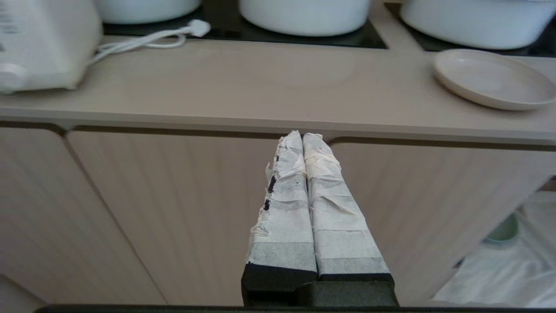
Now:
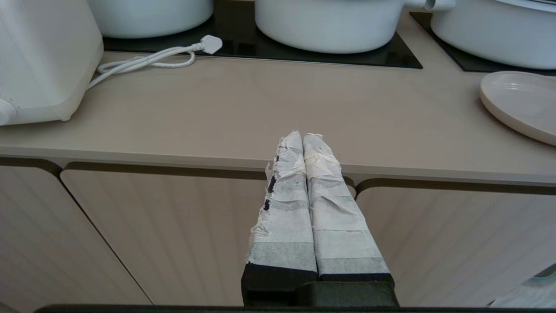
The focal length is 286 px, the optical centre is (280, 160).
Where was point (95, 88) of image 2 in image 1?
[95, 65]
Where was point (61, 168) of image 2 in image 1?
[66, 131]
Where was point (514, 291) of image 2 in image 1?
[479, 254]
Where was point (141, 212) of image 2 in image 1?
[138, 173]
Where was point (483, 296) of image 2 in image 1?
[450, 257]
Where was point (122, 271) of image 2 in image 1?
[119, 239]
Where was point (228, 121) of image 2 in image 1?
[214, 89]
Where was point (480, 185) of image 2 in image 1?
[431, 140]
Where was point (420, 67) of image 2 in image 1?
[387, 47]
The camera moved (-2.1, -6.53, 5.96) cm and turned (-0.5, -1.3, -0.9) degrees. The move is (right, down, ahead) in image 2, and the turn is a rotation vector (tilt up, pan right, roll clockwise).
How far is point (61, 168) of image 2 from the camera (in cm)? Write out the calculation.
Match in image 1: (66, 131)
Lens distortion: small
With the camera's turn undone = (66, 131) rotated by (0.5, 1.3, 0.9) degrees = (76, 126)
Shift in y = 126 - 168 = -42 px
Pixels from centre = 126 - 160 = -34 px
Depth = (focal length · move down - pixels from centre · move ahead) / shift = (286 · (-6.53) - (-34) · 5.96) / (-42) = (-1867.58 - (-202.64)) / (-42) = -1664.94 / (-42) = 39.6 cm
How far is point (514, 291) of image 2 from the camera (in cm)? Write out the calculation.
Match in image 1: (479, 254)
Lens distortion: small
With the camera's turn undone = (479, 254) rotated by (0.5, 1.3, 0.9) degrees = (487, 256)
Shift in y = 256 - 291 = -35 px
Pixels from centre = 256 - 160 = 96 px
Depth = (focal length · move down - pixels from centre · move ahead) / shift = (286 · (-6.53) - 96 · 5.96) / (-35) = (-1867.58 - 572.16) / (-35) = -2439.74 / (-35) = 69.7 cm
